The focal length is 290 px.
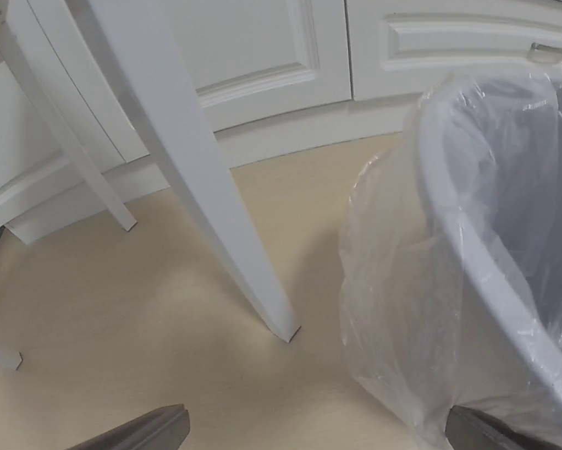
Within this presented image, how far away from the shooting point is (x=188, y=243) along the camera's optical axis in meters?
0.436

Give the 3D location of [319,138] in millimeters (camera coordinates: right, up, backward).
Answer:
(67, 158, -513)

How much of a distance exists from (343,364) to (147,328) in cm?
26.1

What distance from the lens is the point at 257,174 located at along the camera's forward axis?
0.513 m

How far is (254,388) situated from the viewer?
27.0 centimetres

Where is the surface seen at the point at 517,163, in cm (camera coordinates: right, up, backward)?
(14.2, 4.4, -14.0)

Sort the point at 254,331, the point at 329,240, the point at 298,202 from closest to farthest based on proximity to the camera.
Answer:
the point at 254,331
the point at 329,240
the point at 298,202

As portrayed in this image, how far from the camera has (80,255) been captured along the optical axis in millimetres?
497

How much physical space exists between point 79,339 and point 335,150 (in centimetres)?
52.7

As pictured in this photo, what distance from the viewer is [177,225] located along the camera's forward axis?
47.3 centimetres

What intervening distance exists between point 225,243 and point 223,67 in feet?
1.101

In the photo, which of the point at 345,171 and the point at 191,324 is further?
the point at 345,171

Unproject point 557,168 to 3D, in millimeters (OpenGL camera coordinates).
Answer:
(180, 46, -137)

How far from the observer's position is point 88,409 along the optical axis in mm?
289

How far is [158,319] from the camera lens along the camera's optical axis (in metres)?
0.357

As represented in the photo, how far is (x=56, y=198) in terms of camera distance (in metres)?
0.518

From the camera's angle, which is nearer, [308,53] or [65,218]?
[308,53]

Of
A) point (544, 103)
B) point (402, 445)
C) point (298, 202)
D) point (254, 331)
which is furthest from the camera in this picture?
point (298, 202)

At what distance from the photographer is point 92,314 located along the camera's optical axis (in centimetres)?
39.2

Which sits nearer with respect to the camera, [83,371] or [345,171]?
[83,371]

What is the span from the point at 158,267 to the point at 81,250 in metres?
0.225

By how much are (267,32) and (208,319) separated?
1.283ft

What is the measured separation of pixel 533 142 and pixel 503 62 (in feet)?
1.359
